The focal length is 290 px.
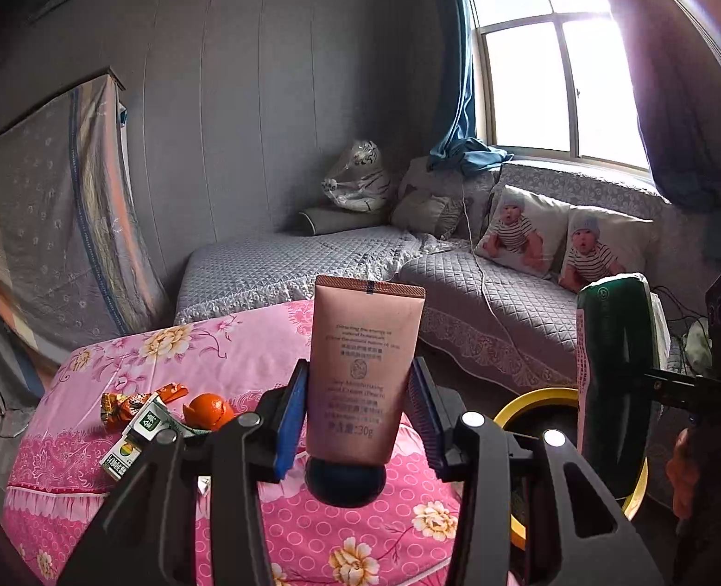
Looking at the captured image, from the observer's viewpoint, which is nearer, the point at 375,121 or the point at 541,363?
the point at 541,363

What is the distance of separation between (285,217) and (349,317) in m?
1.96

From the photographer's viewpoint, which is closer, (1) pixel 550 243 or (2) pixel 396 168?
(1) pixel 550 243

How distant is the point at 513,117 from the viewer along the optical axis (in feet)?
5.08

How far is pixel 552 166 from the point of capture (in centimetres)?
114.3

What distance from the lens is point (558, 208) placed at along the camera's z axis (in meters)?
0.99

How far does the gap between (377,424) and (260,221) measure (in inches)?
76.85

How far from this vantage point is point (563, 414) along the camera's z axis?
1.112 ft

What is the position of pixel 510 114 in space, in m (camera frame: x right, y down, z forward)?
(1.087, -1.294, 1.550)

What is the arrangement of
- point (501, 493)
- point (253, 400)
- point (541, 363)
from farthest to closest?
point (541, 363)
point (253, 400)
point (501, 493)

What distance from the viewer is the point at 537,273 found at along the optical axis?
1018 millimetres

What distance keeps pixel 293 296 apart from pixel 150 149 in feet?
4.66

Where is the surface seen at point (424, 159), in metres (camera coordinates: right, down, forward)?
(0.465, -0.967, 1.874)

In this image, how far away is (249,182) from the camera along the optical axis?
1.70 metres

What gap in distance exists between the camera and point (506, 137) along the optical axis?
1.66 m

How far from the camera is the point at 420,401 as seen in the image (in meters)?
0.09

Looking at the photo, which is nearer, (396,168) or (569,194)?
(569,194)

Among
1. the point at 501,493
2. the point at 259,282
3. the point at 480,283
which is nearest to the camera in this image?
the point at 501,493

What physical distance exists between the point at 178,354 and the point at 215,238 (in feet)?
4.90

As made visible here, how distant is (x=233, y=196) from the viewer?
1684mm

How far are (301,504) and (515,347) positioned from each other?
2.467ft

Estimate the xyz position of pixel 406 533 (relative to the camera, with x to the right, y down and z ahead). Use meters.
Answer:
(0.041, 0.217, 0.187)

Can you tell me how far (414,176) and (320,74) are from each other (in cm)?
106.1
